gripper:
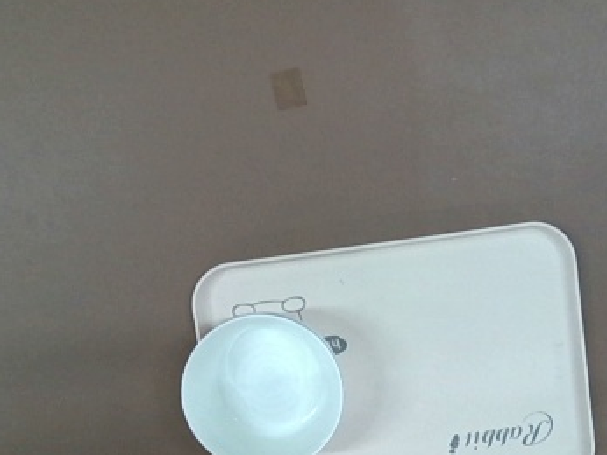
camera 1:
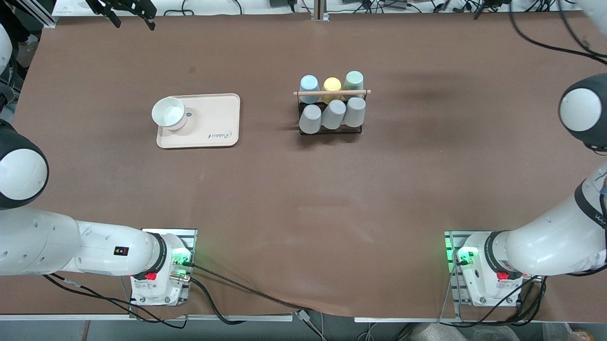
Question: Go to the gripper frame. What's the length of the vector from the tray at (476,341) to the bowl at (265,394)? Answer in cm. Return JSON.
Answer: {"result_cm": 17.3}

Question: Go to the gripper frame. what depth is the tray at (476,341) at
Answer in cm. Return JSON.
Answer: {"result_cm": 53.4}

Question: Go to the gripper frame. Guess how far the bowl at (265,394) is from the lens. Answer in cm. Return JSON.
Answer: {"result_cm": 53.2}

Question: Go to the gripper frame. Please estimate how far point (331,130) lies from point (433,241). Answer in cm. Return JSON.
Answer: {"result_cm": 11.8}

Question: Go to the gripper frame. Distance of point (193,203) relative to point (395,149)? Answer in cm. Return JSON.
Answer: {"result_cm": 16.5}

